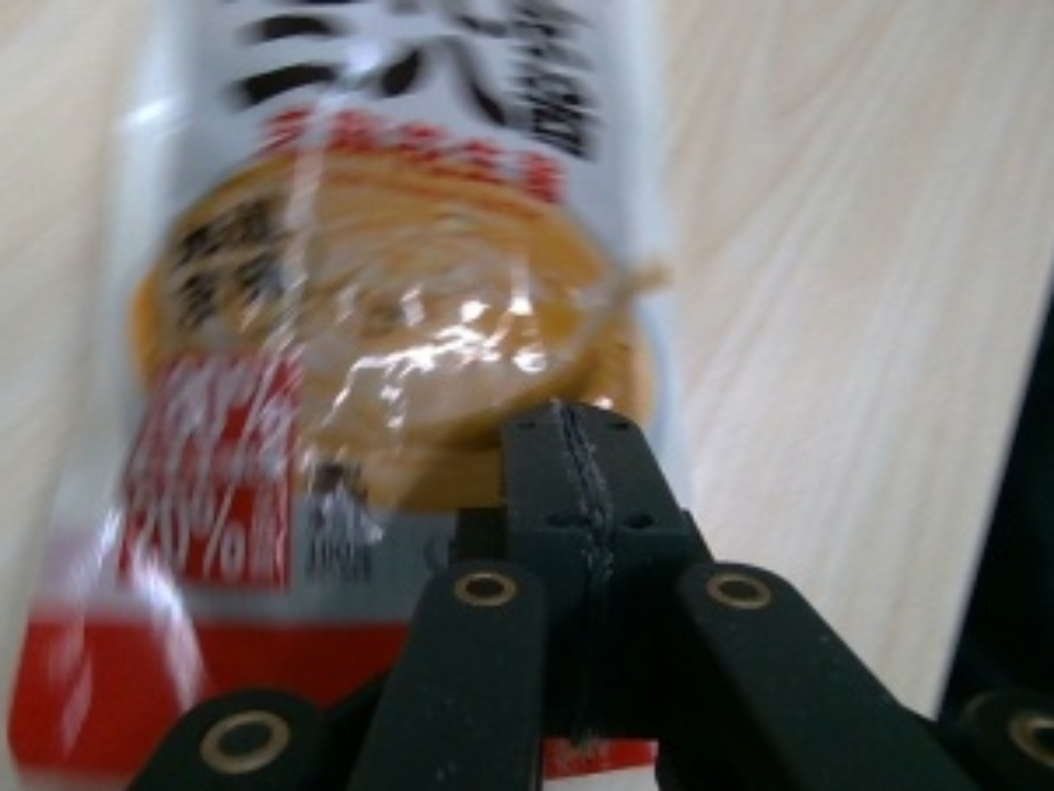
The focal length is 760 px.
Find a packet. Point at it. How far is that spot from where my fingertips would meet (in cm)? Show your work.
Where the fingertips would meet: pixel (562, 471), depth ≈ 11.4 cm
Packet: pixel (379, 281), depth ≈ 11.5 cm
Forward = object depth − fingertip depth = 11.5 − 11.4 = 0.1 cm
Right of the fingertips ≈ -2.7 cm
Down from the fingertips ≈ -2.8 cm
Distance = √(forward² + right² + down²) = √(0.1² + (-2.7)² + (-2.8)²) = 3.9 cm
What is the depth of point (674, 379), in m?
0.13
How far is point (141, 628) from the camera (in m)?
0.10
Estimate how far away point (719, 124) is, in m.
0.15
